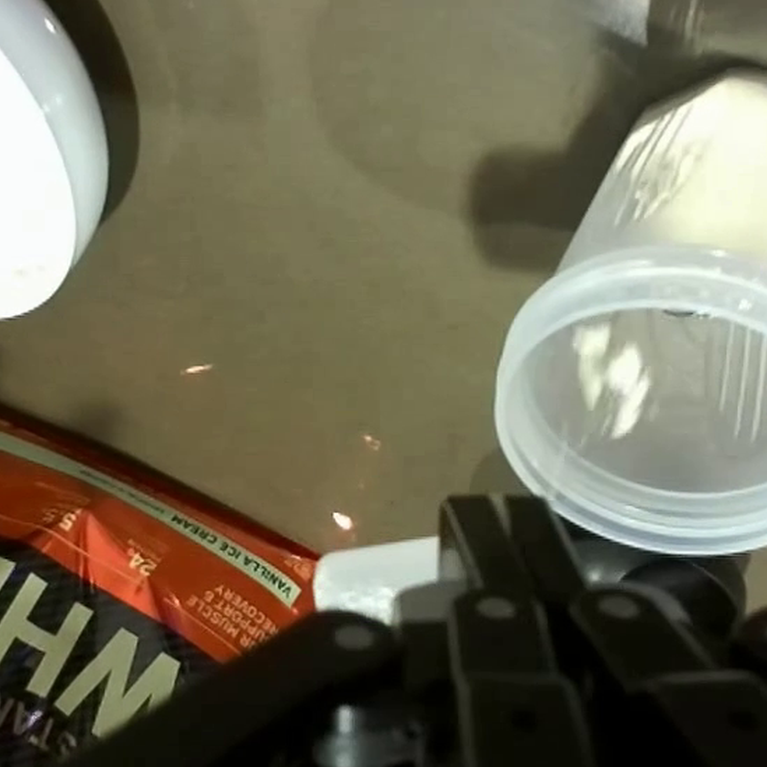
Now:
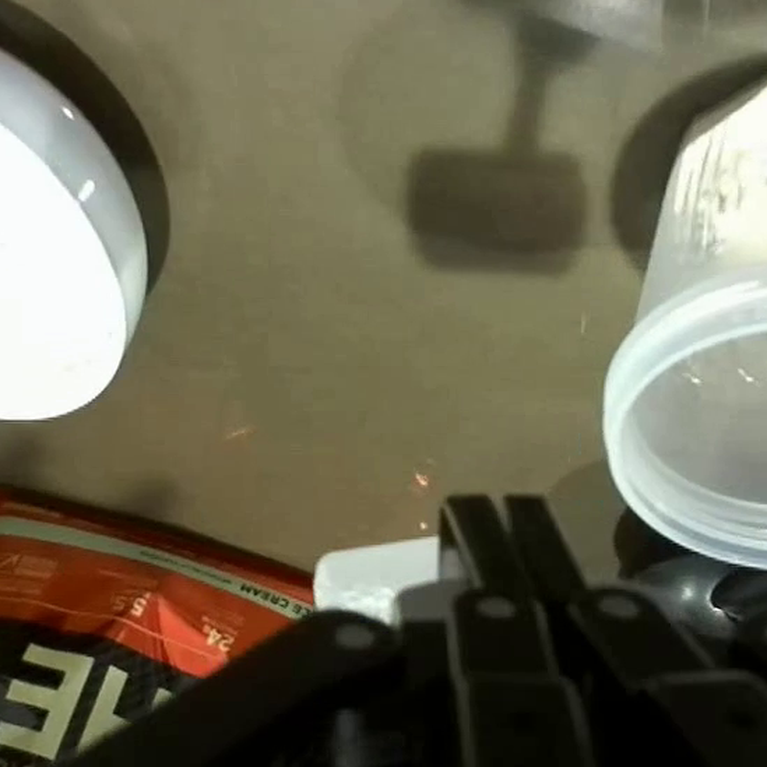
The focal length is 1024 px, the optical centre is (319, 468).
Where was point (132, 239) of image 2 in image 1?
[93, 156]
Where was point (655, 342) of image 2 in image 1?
[554, 303]
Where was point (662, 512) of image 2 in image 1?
[536, 470]
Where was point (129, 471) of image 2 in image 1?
[80, 390]
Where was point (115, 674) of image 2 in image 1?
[34, 581]
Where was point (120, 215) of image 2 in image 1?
[85, 131]
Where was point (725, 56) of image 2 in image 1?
[681, 50]
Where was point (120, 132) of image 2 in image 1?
[100, 53]
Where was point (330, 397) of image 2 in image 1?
[279, 341]
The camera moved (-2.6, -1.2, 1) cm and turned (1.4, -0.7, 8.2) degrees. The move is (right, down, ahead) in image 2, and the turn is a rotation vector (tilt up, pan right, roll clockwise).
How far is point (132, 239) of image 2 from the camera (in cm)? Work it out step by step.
Same point in image 1: (93, 156)
Lens distortion: small
Corrected for the turn = (93, 156) rotated by (-1.4, 0.7, -8.2) degrees = (68, 218)
Disparity in x = 68 - 132 = -64 px
Pixels from centre = 68 - 319 = -251 px
Depth = (focal length * move right - pixels from centre * move ahead) / disparity = (1024 * (-2.6) - (-251) * 1) / (-64) = (-2662.4 - (-251)) / (-64) = -2411.4 / (-64) = 37.7 cm
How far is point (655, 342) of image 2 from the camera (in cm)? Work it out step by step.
Same point in image 1: (554, 303)
Lens distortion: small
Corrected for the turn = (554, 303) rotated by (-1.4, 0.7, -8.2) degrees = (542, 295)
Disparity in x = 542 - 655 = -113 px
Pixels from centre = 542 - 319 = 223 px
Depth = (focal length * move right - pixels from centre * move ahead) / disparity = (1024 * (-2.6) - 223 * 1) / (-113) = (-2662.4 - 223) / (-113) = -2885.4 / (-113) = 25.5 cm
